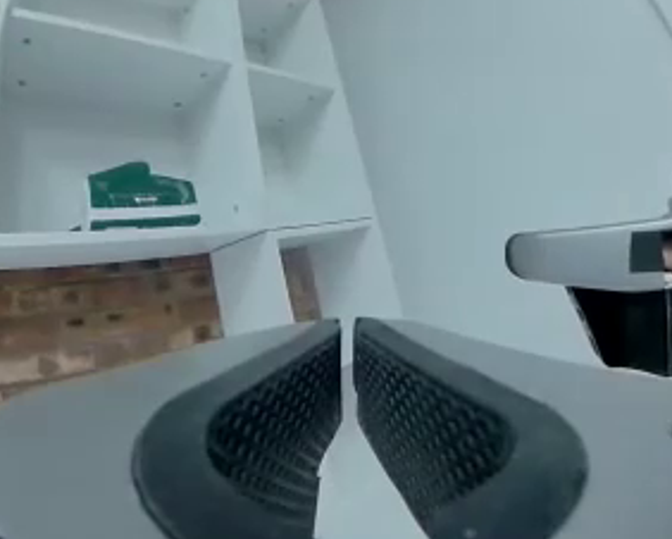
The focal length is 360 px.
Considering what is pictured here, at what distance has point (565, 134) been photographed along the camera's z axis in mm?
723

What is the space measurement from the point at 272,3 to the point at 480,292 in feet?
3.201

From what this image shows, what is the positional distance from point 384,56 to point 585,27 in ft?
2.054

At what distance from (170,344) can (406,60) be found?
1010 millimetres

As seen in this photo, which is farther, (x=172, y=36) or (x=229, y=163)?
(x=172, y=36)

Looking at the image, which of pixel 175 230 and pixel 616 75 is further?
pixel 616 75

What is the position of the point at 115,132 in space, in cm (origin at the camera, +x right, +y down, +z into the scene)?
(-46.1, -25.3, 64.2)

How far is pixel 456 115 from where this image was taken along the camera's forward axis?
2.968 feet

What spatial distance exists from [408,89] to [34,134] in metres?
0.976

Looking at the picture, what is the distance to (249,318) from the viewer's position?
69.3 cm

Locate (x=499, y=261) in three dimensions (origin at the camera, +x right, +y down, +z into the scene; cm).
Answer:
(42.7, -0.6, 91.7)

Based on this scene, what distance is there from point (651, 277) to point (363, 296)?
72.7cm

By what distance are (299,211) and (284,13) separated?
561 millimetres

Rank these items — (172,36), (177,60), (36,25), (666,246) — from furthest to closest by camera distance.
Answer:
(172,36) → (177,60) → (36,25) → (666,246)

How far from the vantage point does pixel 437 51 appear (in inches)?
35.08

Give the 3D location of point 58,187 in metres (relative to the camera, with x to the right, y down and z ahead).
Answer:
(-0.513, -0.116, 0.568)

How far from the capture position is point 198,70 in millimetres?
575

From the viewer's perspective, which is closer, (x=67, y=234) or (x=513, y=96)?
(x=67, y=234)

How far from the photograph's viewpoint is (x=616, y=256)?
5.60 inches

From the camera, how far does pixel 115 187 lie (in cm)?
45.1

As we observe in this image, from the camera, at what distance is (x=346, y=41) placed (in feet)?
3.664

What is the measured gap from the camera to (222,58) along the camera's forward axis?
568mm

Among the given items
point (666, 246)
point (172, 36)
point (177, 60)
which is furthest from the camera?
point (172, 36)
